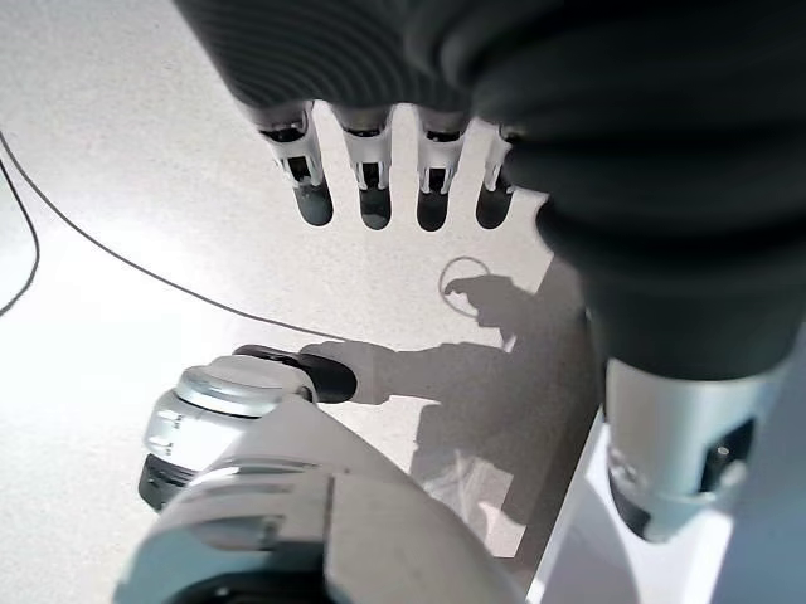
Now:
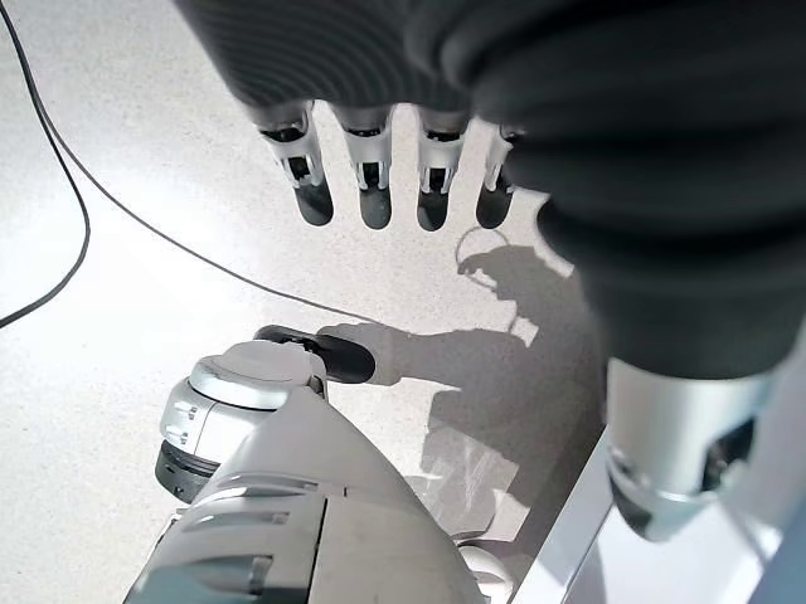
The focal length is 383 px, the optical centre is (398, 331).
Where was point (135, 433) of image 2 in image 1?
[106, 471]
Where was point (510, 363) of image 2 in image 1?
[496, 373]
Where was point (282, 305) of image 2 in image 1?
[256, 327]
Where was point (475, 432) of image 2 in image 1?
[465, 443]
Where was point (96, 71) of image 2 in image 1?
[58, 103]
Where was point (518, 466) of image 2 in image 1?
[511, 475]
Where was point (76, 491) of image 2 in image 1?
[44, 539]
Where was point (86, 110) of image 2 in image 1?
[48, 141]
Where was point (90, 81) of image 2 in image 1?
[52, 113]
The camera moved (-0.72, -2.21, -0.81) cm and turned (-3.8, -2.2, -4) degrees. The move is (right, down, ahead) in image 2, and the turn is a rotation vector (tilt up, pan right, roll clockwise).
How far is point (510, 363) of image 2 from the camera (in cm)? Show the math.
Match in image 1: (496, 373)
Lens distortion: small
Without the rotation = (496, 373) rotated by (3.8, 2.2, 4) degrees = (509, 355)
Parallax in y = 355 − 363 = -8 px, too small to triangulate
Estimated depth ≈ 76.0 cm
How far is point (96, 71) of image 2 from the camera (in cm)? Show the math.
Match in image 1: (58, 103)
Lens distortion: small
Without the rotation = (58, 103) rotated by (3.8, 2.2, 4) degrees = (87, 52)
Parallax in y = 52 − 71 = -19 px
Pixels from centre = 52 − 331 = -279 px
Depth = (focal length × move down − pixels from centre × move ahead) ÷ parallax = (383 × (-2.21) − (-279) × (-0.81)) ÷ (-19) = (-846.43 − 225.99) ÷ (-19) = -1072.42 ÷ (-19) = 56.4 cm
